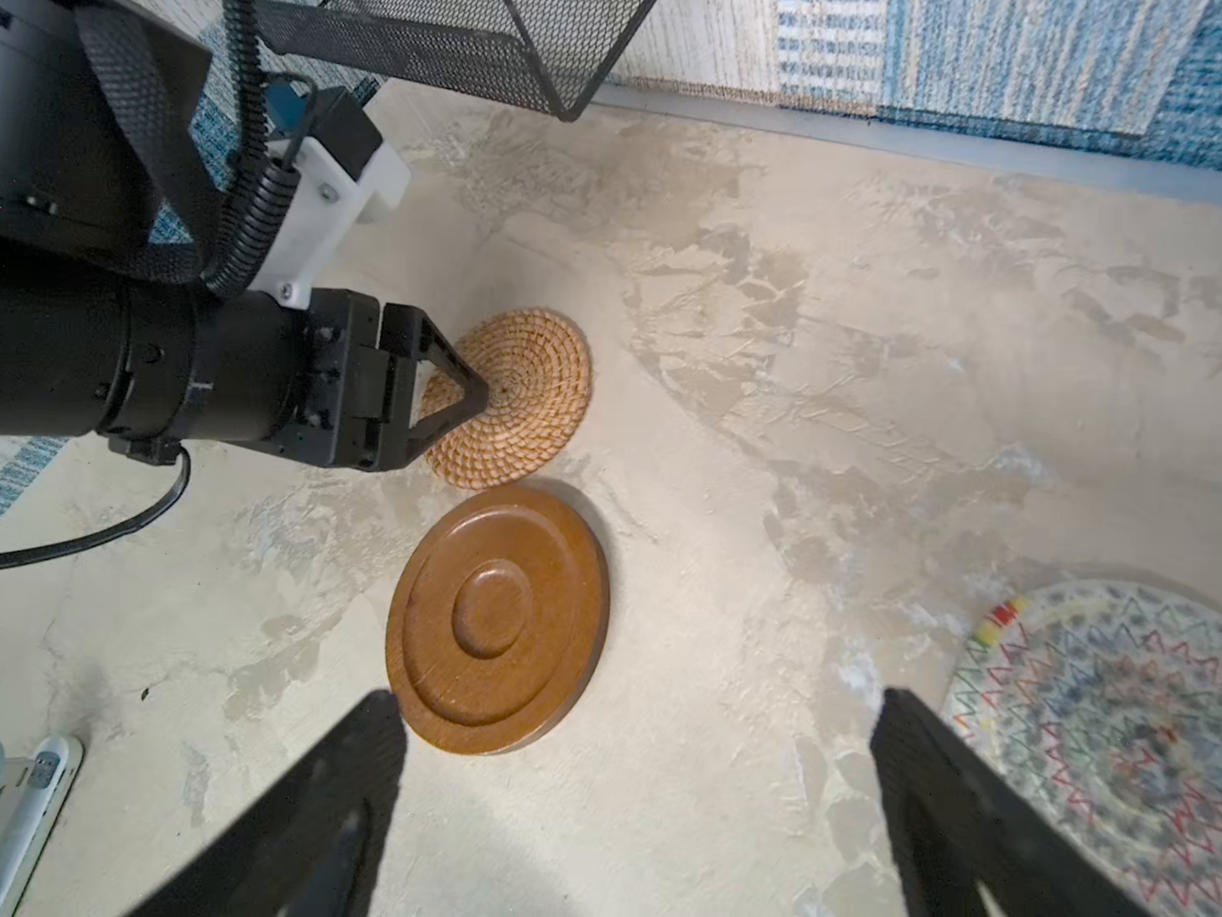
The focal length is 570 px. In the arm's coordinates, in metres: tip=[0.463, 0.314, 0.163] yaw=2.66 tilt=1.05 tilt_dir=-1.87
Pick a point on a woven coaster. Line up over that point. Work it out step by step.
Woven coaster: pixel (522, 349)
Going straight down, the gripper lands at: (749, 758)
Offset right in the image: about -0.107 m
Offset up in the image: about 0.194 m
Image right, in the arm's axes = (cos(yaw), sin(yaw)) = (cos(2.66), sin(2.66)) = (-0.886, 0.463)
Image up, in the arm's axes = (-sin(yaw), cos(yaw)) = (-0.463, -0.886)
Move = offset right * image right + offset up * image up = -0.107 * (-0.886, 0.463) + 0.194 * (-0.463, -0.886) = (0.005, -0.221) m
Target = tip + move = (0.463, 0.314) + (0.005, -0.221) = (0.468, 0.093) m
Distance to move = sqrt(0.005^2 + (-0.221)^2) = 0.221 m
Lined up before the move (within 0.02 m)? 0.221 >= 0.02, so no
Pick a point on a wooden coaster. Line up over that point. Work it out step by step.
Wooden coaster: pixel (499, 604)
Going straight down, the gripper lands at: (749, 758)
Offset right in the image: about -0.107 m
Offset up in the image: about 0.059 m
Image right, in the arm's axes = (cos(yaw), sin(yaw)) = (cos(2.66), sin(2.66)) = (-0.886, 0.463)
Image up, in the arm's axes = (-sin(yaw), cos(yaw)) = (-0.463, -0.886)
Move = offset right * image right + offset up * image up = -0.107 * (-0.886, 0.463) + 0.059 * (-0.463, -0.886) = (0.067, -0.102) m
Target = tip + move = (0.463, 0.314) + (0.067, -0.102) = (0.530, 0.212) m
Distance to move = sqrt(0.067^2 + (-0.102)^2) = 0.122 m
Lined up before the move (within 0.02 m)? 0.122 >= 0.02, so no
